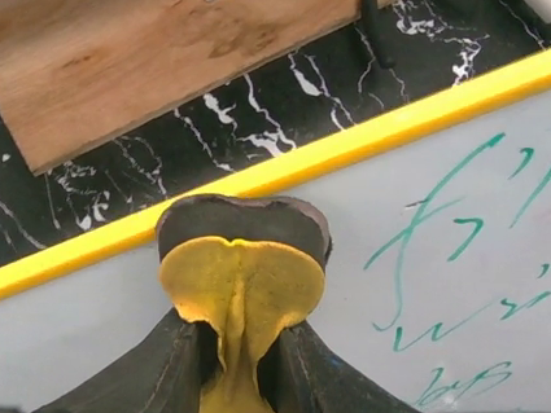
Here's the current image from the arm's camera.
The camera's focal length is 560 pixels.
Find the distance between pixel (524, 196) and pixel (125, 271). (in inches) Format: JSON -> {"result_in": 4.0}
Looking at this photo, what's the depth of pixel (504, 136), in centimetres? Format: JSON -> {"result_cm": 12.5}
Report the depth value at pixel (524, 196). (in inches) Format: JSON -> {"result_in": 5.6}
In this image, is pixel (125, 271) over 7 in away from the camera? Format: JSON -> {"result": false}
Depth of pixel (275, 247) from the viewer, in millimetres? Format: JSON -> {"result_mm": 119}
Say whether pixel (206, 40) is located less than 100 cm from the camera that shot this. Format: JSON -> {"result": true}
